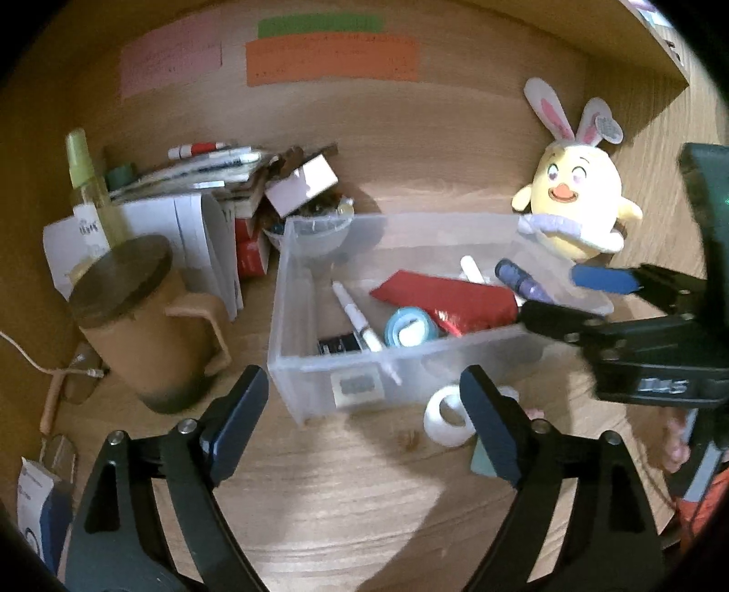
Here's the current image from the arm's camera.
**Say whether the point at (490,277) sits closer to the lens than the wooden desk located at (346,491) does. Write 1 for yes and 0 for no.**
0

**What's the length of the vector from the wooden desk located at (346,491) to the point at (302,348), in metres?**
Around 0.102 m

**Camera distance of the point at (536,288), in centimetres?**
Around 24.4 cm

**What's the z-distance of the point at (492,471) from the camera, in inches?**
Around 5.6 in

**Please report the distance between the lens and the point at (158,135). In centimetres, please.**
Around 23.9 cm

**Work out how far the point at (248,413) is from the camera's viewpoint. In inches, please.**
Around 3.4 in

